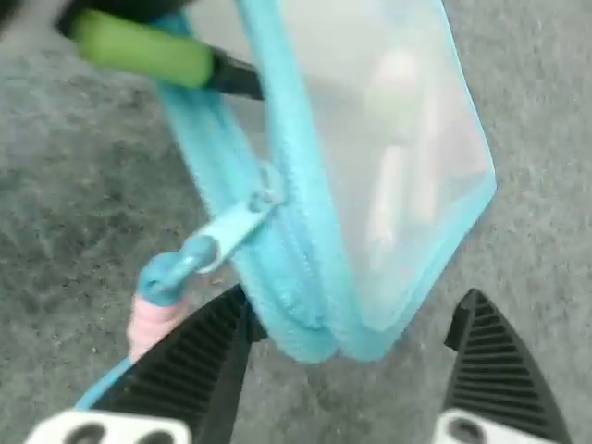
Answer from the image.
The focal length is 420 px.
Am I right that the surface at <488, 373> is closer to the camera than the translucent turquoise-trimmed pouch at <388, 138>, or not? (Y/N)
Y
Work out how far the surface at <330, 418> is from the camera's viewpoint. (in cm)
Roughly 20.4 centimetres.
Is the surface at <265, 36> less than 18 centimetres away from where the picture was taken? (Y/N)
Y
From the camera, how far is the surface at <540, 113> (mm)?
Approximately 285 millimetres.
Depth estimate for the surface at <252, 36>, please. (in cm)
11.0 centimetres, roughly.
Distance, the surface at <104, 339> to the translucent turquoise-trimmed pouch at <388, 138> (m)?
The distance is about 0.173 metres.
